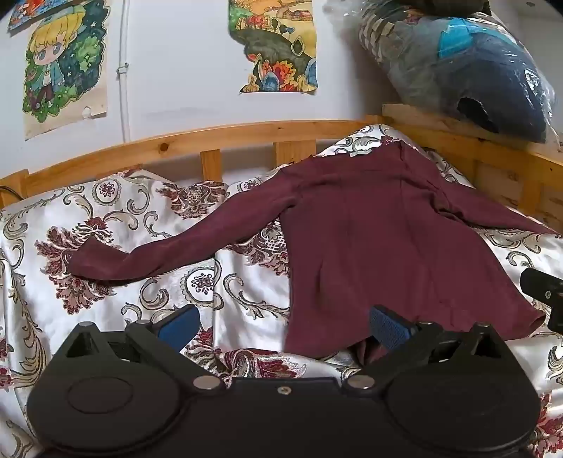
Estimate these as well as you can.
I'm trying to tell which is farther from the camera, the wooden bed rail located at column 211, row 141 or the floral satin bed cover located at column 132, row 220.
the wooden bed rail
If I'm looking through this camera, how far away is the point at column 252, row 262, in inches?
15.3 in
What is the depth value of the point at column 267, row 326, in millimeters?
299 mm
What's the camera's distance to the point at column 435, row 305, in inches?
11.2 in
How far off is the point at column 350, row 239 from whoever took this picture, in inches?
16.2 in
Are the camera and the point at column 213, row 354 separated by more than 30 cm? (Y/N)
N
